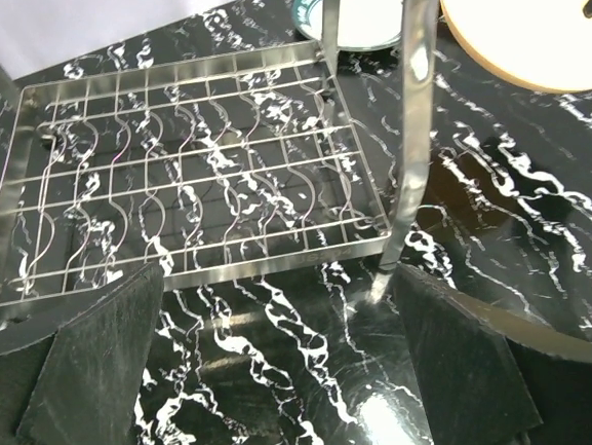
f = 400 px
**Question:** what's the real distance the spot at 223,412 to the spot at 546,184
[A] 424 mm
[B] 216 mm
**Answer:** A

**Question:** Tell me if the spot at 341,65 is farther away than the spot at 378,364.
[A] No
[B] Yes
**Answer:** B

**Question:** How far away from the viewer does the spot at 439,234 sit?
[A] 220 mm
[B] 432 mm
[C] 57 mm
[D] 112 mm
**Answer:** B

